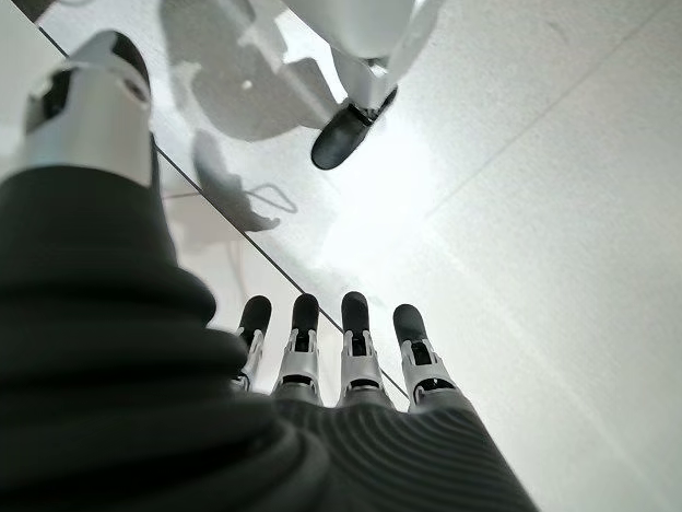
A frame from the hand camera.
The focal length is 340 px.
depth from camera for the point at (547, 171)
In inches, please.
Approximately 25.3 in.
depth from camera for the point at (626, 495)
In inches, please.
Approximately 29.1 in.
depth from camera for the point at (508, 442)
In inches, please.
Approximately 27.9 in.
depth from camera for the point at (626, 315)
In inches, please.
Approximately 27.6 in.
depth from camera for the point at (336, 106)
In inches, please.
Approximately 23.1 in.
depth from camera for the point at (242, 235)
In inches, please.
Approximately 20.4 in.
